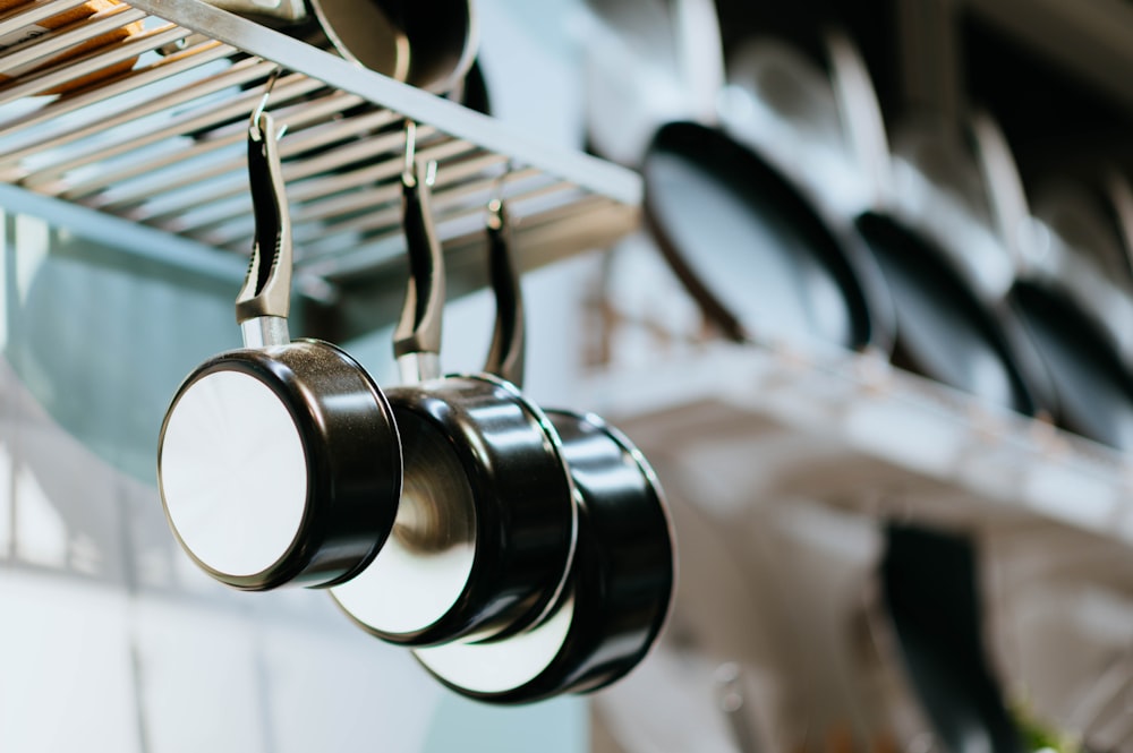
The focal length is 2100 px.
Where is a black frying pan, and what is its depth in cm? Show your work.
Pixel: (928, 270)
Endpoints: (826, 35), (1003, 405)
Span in the image = sqrt((1003 - 826)^2 + (405 - 35)^2) = 410 px
True span: about 46.2 cm
Depth = focal length * true span / span in the image = 2100 * 46.2 / 410 = 236.6 cm
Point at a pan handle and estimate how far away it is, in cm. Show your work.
Pixel: (420, 273)
Endpoints: (411, 121), (420, 379)
Span in the image = sqrt((420 - 411)^2 + (379 - 121)^2) = 258 px
True span: about 15.2 cm
Depth = focal length * true span / span in the image = 2100 * 15.2 / 258 = 123.7 cm
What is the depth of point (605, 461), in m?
1.28
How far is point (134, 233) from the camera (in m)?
1.34
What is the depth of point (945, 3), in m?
3.09
